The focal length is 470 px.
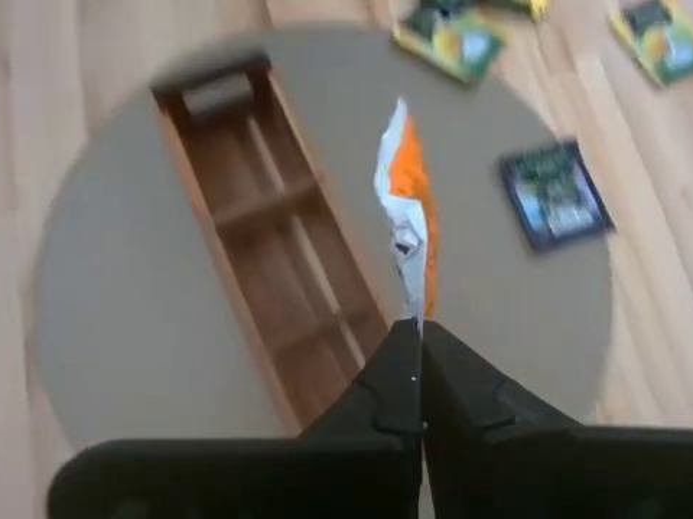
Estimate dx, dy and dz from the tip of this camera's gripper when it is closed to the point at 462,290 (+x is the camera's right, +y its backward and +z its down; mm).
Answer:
(61, -202, 2)

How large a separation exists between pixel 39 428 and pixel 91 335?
5.8cm

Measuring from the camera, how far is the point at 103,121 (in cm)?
33.2

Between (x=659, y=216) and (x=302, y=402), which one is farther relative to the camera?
(x=659, y=216)

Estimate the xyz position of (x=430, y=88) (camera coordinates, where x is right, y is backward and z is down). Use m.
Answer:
(0.064, -0.349, -0.128)

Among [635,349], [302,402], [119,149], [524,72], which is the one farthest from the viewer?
[524,72]

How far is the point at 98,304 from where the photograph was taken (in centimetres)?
29.9

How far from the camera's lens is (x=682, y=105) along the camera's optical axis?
357 millimetres

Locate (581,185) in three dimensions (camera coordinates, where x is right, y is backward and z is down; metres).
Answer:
(0.169, -0.327, -0.053)

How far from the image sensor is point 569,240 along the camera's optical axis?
0.316 meters

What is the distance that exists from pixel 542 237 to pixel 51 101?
0.352m

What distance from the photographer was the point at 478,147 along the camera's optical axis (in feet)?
1.109

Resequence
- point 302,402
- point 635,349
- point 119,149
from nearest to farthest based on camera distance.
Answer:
1. point 302,402
2. point 635,349
3. point 119,149

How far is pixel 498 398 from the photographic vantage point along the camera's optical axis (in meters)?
0.067

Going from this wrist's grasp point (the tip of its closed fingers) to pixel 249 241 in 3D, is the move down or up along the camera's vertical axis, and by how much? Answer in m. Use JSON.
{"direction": "up", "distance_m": 0.030}

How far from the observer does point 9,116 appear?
1.083 ft

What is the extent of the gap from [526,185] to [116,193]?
0.919 feet

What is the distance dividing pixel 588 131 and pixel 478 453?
35.3 cm

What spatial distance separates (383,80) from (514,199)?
13.2cm

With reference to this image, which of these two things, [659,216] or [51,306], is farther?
[659,216]

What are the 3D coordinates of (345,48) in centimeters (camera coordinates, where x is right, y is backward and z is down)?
(0.0, -35.5, -16.0)

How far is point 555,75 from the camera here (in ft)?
1.174

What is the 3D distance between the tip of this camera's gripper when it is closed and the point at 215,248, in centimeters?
17.8

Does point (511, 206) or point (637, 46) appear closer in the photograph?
point (511, 206)

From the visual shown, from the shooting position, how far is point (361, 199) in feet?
1.063

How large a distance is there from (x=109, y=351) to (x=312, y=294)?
0.128 meters

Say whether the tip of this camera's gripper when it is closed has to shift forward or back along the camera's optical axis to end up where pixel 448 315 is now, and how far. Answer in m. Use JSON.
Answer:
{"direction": "forward", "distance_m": 0.197}
